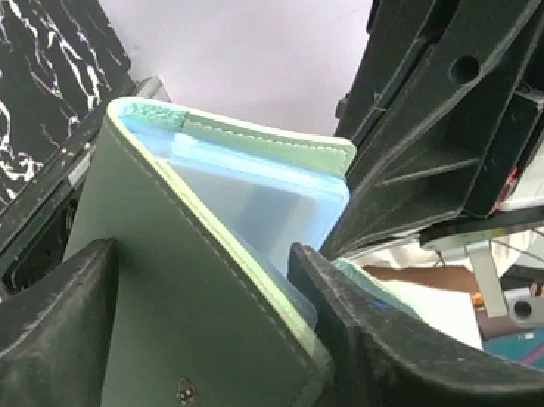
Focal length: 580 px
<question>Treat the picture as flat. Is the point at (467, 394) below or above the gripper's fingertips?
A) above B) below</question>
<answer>B)</answer>
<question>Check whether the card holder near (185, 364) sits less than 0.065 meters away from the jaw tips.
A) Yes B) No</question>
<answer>A)</answer>
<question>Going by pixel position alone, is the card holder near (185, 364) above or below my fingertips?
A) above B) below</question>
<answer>B)</answer>
